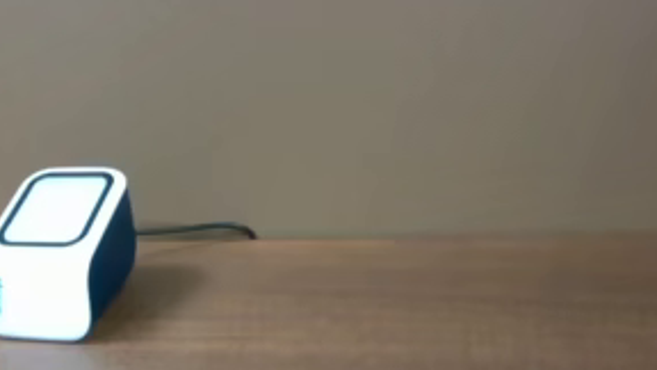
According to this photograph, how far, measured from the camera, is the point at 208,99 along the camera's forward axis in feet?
2.00

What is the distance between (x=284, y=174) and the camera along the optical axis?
0.63 meters

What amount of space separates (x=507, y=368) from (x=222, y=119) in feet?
1.00

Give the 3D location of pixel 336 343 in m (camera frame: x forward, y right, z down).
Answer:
(0.481, 0.005, 0.104)

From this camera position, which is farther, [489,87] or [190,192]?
[190,192]

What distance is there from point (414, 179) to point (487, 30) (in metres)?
0.13

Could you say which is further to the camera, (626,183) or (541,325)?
(626,183)

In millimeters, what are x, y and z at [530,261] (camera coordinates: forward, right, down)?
(583, 152, 60)

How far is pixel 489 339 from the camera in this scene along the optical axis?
48.1 centimetres

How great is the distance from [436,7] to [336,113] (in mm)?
108

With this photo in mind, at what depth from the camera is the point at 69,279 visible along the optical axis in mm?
477

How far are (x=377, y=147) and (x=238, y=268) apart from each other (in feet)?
0.49

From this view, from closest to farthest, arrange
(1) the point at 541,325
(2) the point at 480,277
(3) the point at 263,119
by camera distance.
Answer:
(1) the point at 541,325 < (2) the point at 480,277 < (3) the point at 263,119

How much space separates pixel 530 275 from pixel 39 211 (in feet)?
1.20

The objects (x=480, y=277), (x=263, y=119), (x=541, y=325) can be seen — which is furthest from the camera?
(x=263, y=119)

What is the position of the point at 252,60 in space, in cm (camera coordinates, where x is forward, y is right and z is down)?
(59.6, -6.2, -9.7)

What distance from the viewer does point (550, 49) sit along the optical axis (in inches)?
22.80

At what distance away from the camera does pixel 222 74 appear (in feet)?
1.97

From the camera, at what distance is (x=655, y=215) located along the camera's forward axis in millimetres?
621

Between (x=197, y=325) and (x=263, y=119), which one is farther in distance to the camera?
(x=263, y=119)

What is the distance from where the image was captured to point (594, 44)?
1.890 feet

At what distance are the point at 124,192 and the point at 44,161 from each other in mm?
147

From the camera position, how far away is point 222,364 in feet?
1.52
